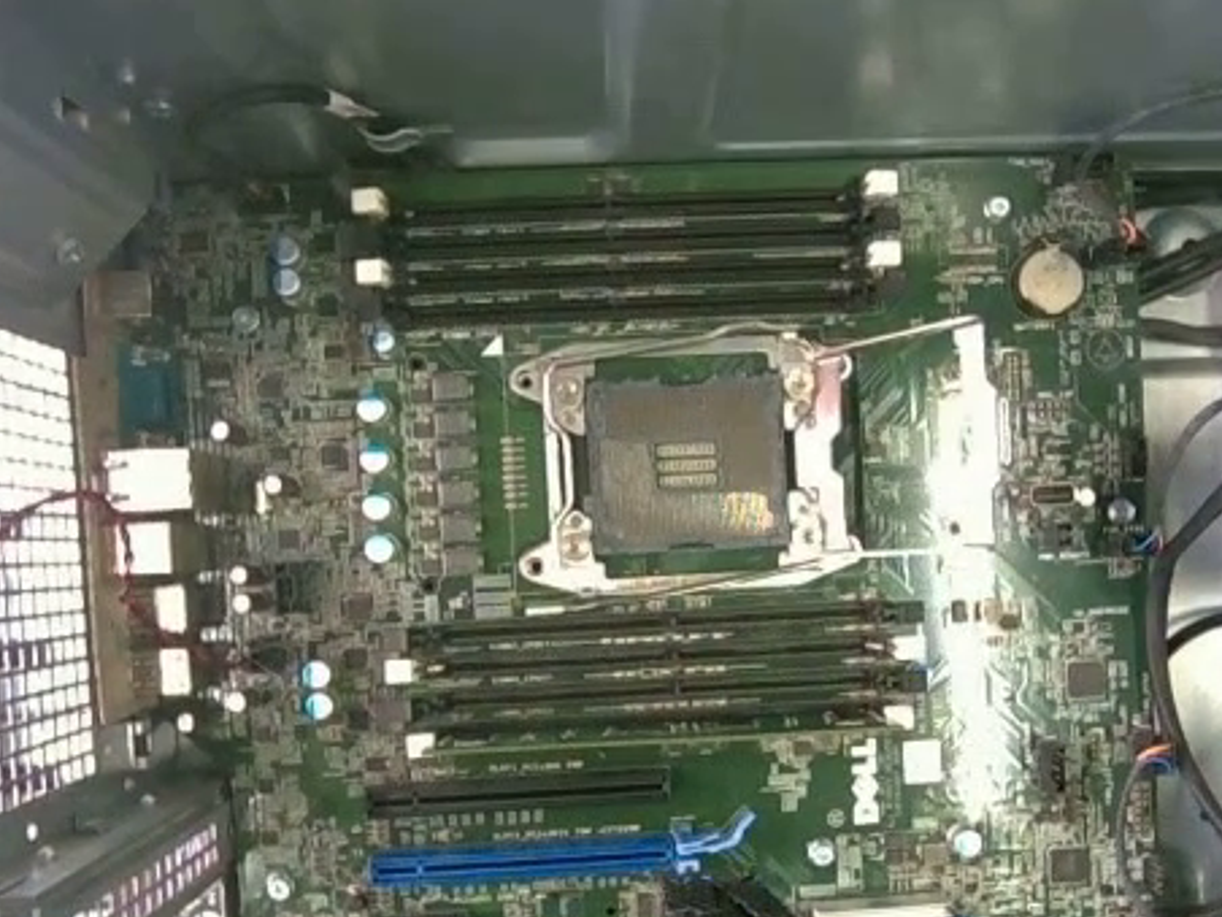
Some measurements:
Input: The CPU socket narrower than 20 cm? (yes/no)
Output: yes
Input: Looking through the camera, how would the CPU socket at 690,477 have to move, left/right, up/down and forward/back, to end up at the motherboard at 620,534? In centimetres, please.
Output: left: 2.1 cm, down: 1.7 cm, back: 0.0 cm
